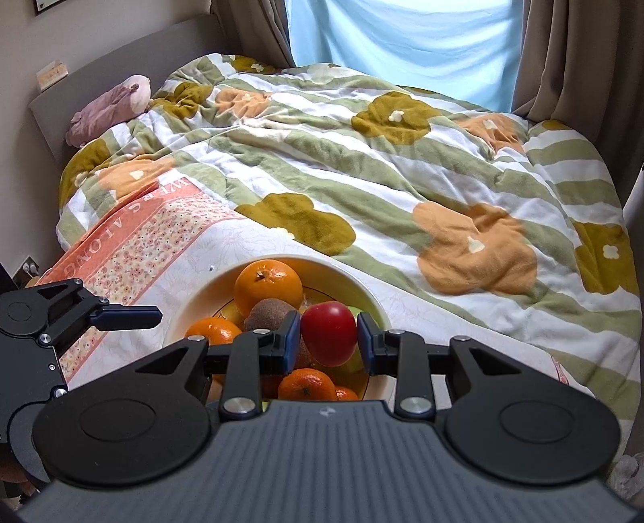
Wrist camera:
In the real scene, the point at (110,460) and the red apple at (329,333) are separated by 10.9 cm, point to point.
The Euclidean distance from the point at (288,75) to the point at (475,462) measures 146.6 cm.
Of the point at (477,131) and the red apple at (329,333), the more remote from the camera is the point at (477,131).
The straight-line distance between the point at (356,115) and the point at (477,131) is 38.1 cm.
